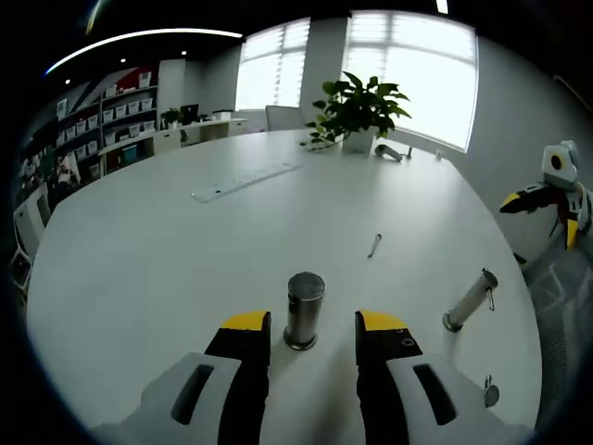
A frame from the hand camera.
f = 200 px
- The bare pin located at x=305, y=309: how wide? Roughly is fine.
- around 17 mm
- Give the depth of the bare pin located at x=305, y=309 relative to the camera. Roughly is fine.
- around 96 mm
